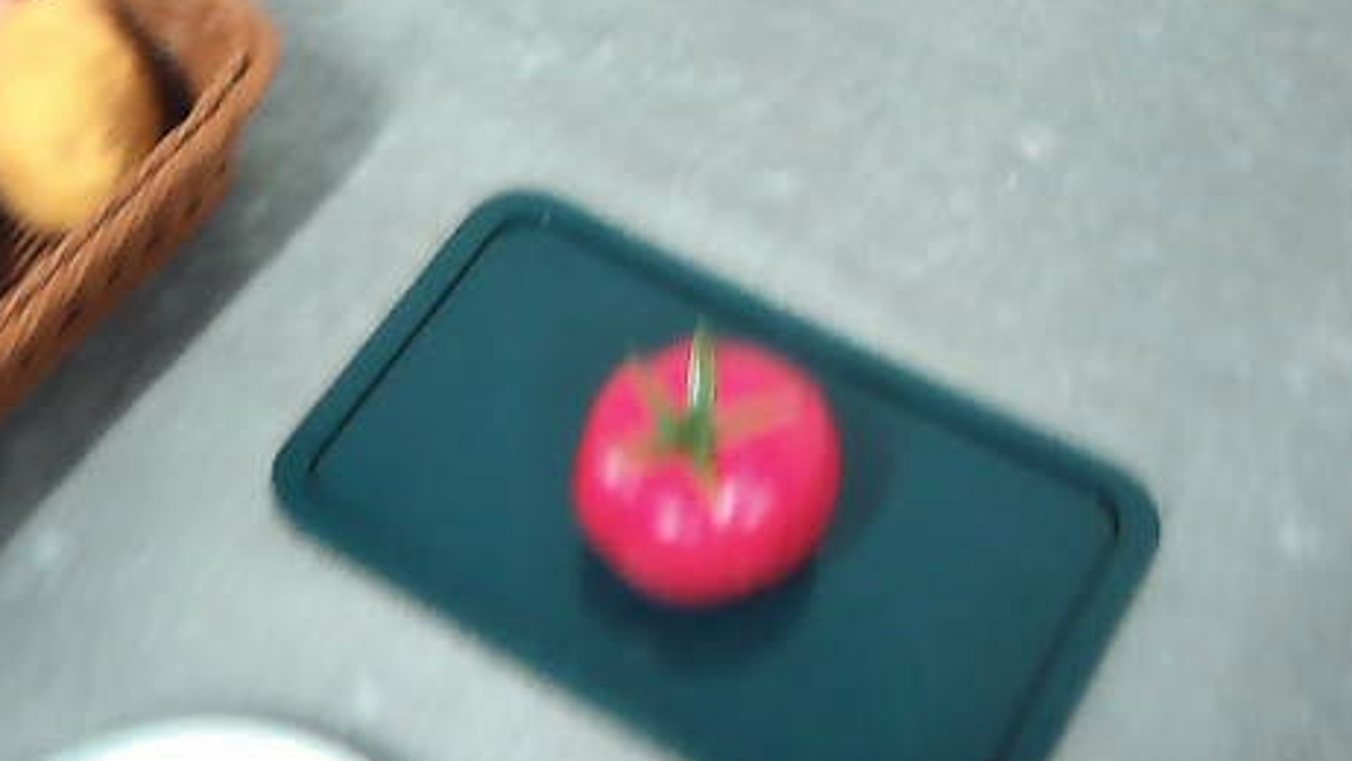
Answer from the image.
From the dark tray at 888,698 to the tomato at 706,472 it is 0.098m.
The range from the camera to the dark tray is 0.411m.
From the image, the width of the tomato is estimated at 0.078m.
